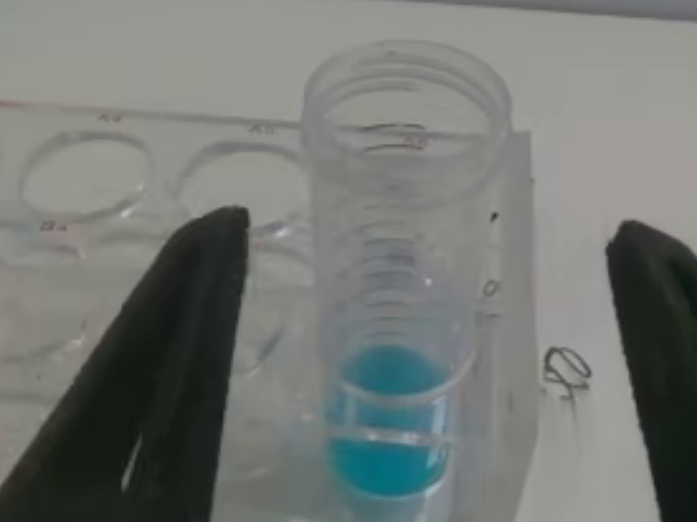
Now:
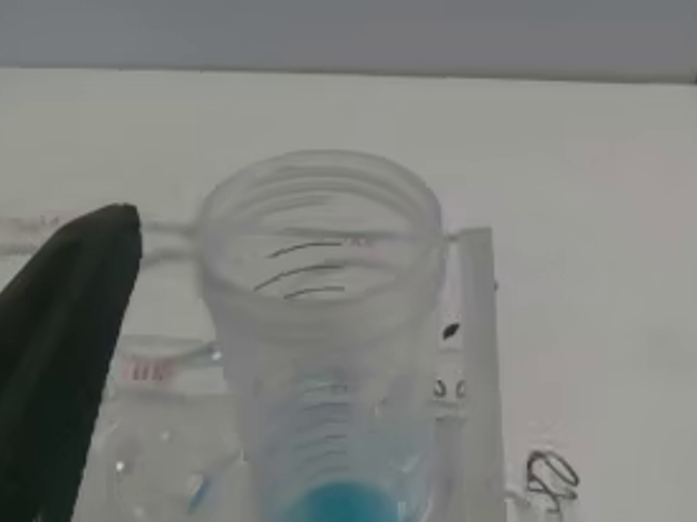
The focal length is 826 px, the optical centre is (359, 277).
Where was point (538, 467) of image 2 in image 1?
[555, 360]
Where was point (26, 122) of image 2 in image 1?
[82, 33]
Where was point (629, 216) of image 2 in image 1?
[650, 145]
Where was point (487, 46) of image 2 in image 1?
out of view
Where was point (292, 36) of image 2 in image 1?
out of view
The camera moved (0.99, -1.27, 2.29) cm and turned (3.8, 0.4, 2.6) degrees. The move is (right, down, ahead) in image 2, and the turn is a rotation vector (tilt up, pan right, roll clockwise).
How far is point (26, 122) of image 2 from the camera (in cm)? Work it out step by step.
In image 1: (82, 33)
Lens distortion: small
With the camera's turn undone = (82, 33) rotated by (-3.8, -0.4, -2.6) degrees = (71, 104)
Shift in x = 71 - 26 = 45 px
Pixels from centre = 71 - 359 = -288 px
Depth = (focal length * move right - pixels from centre * move ahead) / shift = (826 * 0.99 - (-288) * 2.29) / 45 = (817.74 - (-659.52)) / 45 = 1477.26 / 45 = 32.8 cm
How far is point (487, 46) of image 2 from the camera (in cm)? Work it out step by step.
In image 1: out of view, so can't triangulate
Depth by eye: about 33.9 cm
